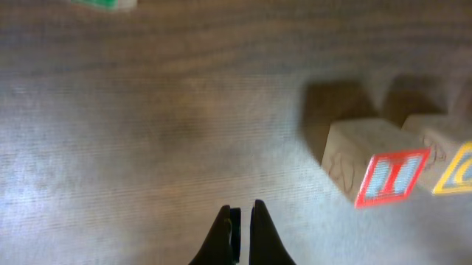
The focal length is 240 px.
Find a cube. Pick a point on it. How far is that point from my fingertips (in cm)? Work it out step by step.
Where the fingertips would meet: at (233, 217), depth ≈ 9.5 cm
Cube: at (376, 154), depth ≈ 9.9 cm
Forward = object depth - fingertip depth = 9.9 - 9.5 = 0.4 cm
Right of the fingertips ≈ 5.9 cm
Down from the fingertips ≈ -2.5 cm
Distance = √(forward² + right² + down²) = √(0.4² + 5.9² + (-2.5)²) = 6.4 cm
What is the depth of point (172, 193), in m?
0.12
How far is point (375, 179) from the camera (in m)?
0.11
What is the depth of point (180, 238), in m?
0.14
